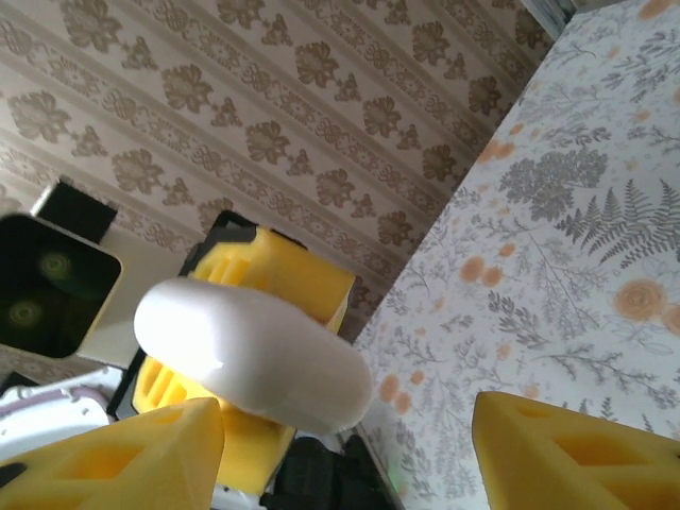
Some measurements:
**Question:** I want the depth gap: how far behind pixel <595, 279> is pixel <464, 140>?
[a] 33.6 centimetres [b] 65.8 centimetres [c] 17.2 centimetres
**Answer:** a

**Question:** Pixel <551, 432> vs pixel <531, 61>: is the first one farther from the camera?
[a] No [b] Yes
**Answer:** a

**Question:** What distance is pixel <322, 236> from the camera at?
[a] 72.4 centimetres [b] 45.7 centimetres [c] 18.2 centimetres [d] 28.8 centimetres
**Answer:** a

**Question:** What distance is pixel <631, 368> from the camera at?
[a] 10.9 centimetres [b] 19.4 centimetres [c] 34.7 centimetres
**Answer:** c

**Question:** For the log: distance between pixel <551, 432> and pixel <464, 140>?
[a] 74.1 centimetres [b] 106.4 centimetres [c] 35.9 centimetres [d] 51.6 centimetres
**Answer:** a

